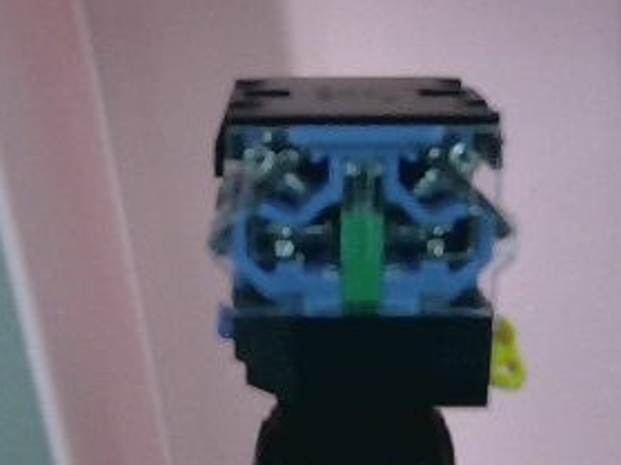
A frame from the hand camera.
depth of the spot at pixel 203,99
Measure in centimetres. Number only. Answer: 29.3
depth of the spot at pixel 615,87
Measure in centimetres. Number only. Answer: 30.3
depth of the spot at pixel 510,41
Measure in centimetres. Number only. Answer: 29.6
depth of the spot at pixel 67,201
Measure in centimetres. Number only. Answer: 25.3
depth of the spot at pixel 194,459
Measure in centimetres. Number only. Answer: 32.9
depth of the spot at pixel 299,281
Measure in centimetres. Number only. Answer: 12.6
